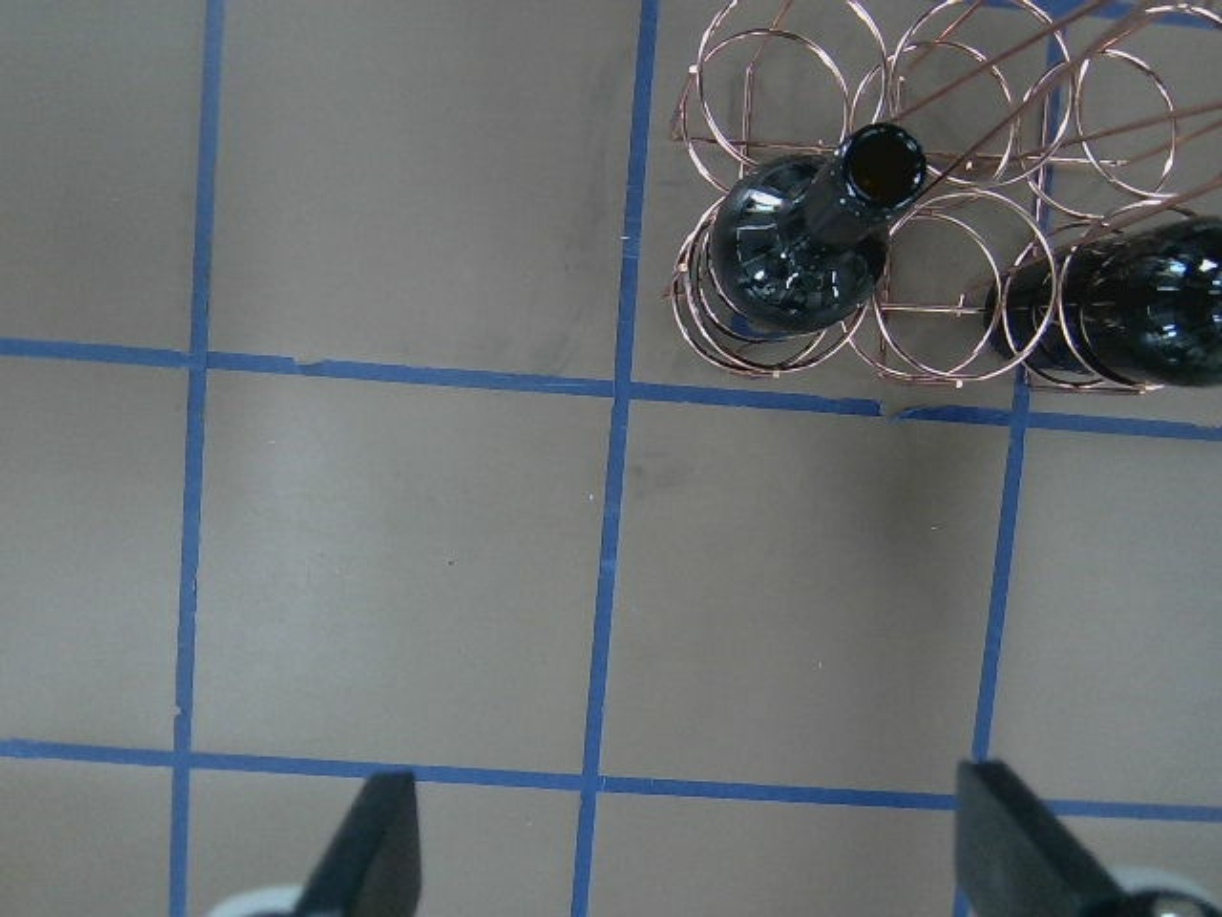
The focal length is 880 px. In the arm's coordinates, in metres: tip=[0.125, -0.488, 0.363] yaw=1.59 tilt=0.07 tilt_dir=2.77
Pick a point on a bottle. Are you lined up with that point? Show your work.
Bottle: at (799, 228)
Going straight down, the gripper lands at: (622, 536)
Gap right in the image ≈ 0.061 m
Gap up in the image ≈ 0.136 m
Image right, in the arm's axes = (cos(yaw), sin(yaw)) = (cos(1.59), sin(1.59)) = (-0.019, 1.000)
Image up, in the arm's axes = (-sin(yaw), cos(yaw)) = (-1.000, -0.019)
Move = gap right × image right + gap up × image up = 0.061 × (-0.019, 1.000) + 0.136 × (-1.000, -0.019) = (-0.137, 0.058) m
Target = tip + move = (0.125, -0.488) + (-0.137, 0.058) = (-0.012, -0.430) m
Length of the move = √((-0.137)² + 0.058²) = 0.149 m
Lined up (within 0.02 m)? 0.149 ≥ 0.02, so no
